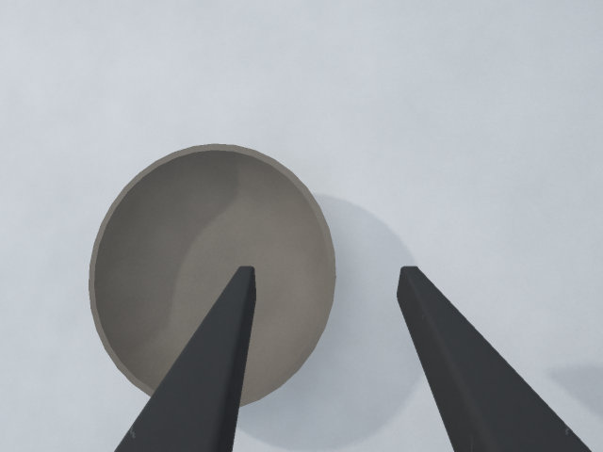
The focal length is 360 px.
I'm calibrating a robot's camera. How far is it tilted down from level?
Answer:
76°
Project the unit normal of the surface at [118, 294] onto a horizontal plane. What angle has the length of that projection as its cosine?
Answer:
43°
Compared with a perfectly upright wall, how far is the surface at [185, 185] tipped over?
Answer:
51°
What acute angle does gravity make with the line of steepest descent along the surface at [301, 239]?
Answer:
53°
